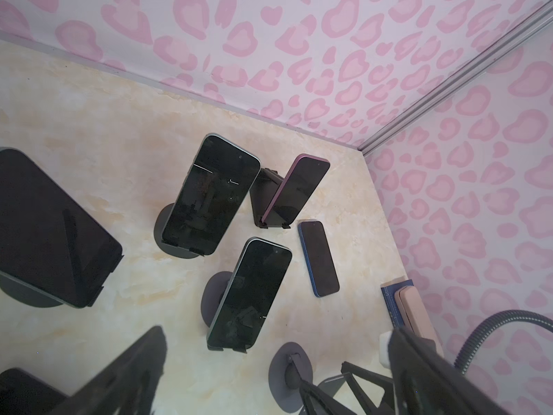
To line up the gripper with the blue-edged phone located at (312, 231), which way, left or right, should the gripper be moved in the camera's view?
right
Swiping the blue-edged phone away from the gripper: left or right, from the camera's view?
right
